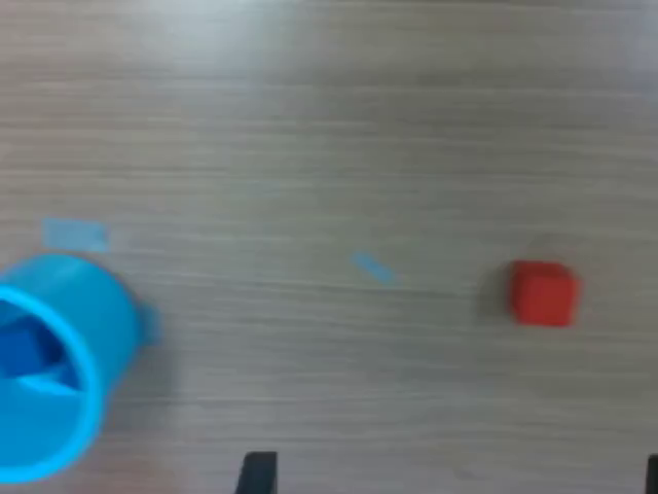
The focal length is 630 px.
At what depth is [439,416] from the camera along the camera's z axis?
14.10 inches

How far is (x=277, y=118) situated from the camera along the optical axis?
1.029ft

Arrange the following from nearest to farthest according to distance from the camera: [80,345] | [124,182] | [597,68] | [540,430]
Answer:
1. [80,345]
2. [597,68]
3. [124,182]
4. [540,430]

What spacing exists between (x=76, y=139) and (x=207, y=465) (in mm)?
199

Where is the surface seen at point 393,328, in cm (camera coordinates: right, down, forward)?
(3.6, 4.4, 34.4)

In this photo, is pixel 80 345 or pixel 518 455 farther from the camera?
pixel 518 455

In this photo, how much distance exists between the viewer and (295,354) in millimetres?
351

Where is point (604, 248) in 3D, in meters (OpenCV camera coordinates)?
(0.141, 0.000, 0.325)

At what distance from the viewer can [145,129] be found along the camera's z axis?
31.8 cm

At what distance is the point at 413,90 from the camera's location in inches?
12.06

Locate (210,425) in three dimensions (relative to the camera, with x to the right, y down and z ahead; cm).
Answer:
(-6.8, 10.3, 36.7)

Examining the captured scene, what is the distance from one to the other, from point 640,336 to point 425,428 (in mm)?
126

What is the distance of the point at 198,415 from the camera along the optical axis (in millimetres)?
366

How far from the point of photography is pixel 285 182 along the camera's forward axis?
0.323 meters

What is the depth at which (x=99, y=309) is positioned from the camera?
1.006 ft

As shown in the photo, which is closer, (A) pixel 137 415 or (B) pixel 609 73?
(B) pixel 609 73

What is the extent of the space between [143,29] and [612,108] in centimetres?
22.8

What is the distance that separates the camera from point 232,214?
329mm

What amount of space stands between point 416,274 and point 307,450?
125 millimetres

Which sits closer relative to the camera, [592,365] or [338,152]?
[338,152]

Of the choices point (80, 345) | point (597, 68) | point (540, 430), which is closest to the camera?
point (80, 345)

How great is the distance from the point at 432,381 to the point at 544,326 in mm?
67

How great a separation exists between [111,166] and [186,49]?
0.071 meters
